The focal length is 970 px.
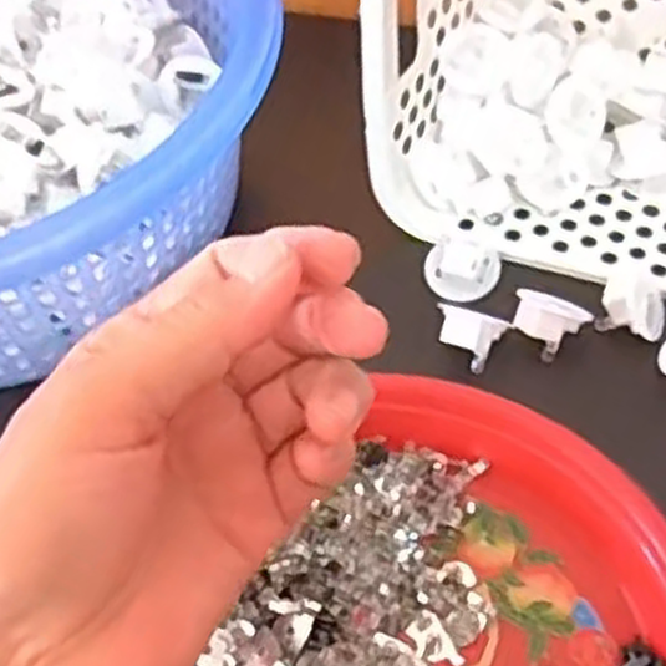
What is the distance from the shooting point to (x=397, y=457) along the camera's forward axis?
1.216 ft

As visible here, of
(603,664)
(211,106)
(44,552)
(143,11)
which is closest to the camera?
(44,552)

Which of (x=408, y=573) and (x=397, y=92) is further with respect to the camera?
(x=397, y=92)

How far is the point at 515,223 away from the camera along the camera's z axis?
1.475 feet

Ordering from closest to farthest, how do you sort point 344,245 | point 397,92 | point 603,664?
point 344,245 → point 603,664 → point 397,92

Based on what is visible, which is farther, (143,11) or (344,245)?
(143,11)

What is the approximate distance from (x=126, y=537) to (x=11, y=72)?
30.4 centimetres

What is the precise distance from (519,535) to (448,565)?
0.03m

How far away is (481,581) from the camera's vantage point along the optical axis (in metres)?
0.34

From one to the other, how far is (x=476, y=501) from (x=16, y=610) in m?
0.20

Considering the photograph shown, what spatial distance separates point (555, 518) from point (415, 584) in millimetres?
60

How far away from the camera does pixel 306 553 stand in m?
0.34

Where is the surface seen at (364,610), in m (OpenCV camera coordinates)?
(0.011, 0.097, 0.335)

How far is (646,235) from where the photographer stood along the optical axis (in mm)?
438

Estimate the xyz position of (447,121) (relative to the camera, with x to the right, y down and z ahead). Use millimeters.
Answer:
(53, -97, 454)

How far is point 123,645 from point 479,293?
0.25 meters

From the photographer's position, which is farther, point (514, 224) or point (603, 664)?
point (514, 224)

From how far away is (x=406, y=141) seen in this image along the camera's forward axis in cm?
44.5

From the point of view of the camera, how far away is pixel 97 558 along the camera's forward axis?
21.3 cm

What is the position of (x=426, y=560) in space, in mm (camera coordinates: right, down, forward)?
(34, 83, 347)

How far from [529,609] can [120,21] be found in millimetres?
318

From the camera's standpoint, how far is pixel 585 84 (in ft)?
1.46

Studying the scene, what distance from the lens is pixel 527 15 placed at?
18.19 inches
